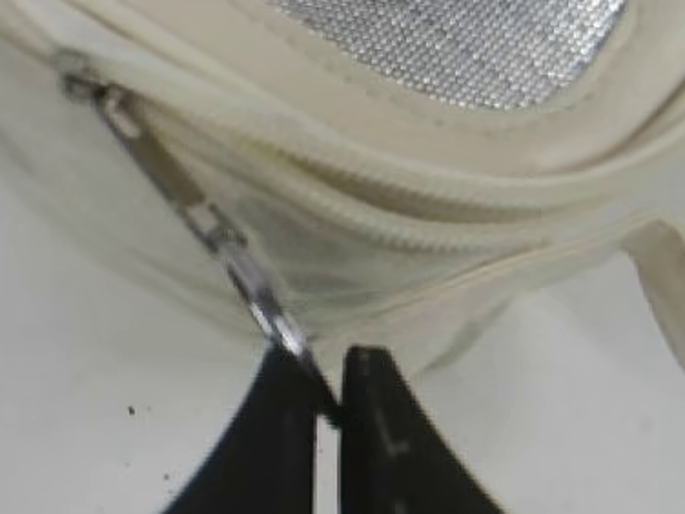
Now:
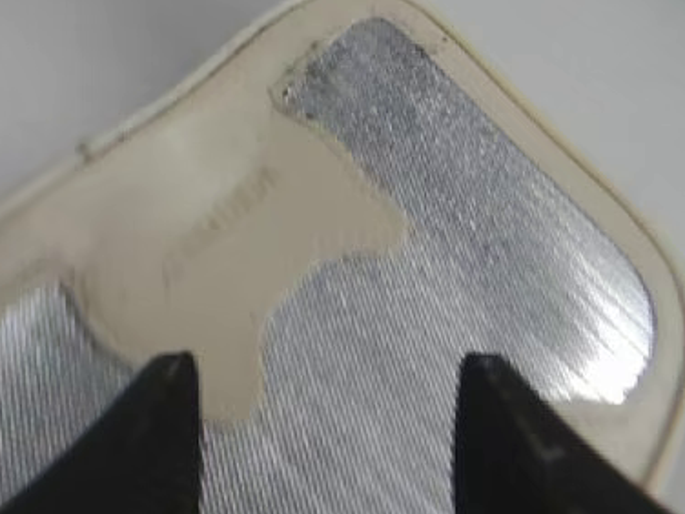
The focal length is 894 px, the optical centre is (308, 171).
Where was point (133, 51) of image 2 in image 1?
out of view
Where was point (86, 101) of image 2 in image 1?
out of view
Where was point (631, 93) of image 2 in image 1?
out of view
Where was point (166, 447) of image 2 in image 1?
on the gripper
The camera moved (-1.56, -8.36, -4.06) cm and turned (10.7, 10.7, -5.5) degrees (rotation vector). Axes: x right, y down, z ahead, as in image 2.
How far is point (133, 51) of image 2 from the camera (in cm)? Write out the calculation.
Same point in image 1: out of view, so can't triangulate
Depth ≈ 42.6 cm
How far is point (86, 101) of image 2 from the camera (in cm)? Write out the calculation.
Same point in image 1: out of view, so can't triangulate
Depth ≈ 40.2 cm
